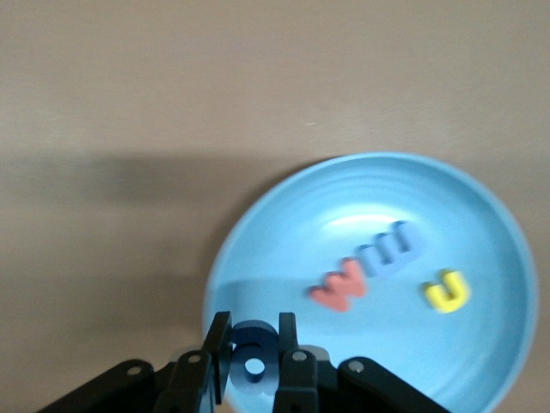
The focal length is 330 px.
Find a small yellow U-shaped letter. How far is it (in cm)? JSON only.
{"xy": [449, 298], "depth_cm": 21.5}
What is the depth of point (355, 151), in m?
0.209
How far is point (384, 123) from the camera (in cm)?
20.7
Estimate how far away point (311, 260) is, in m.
0.209
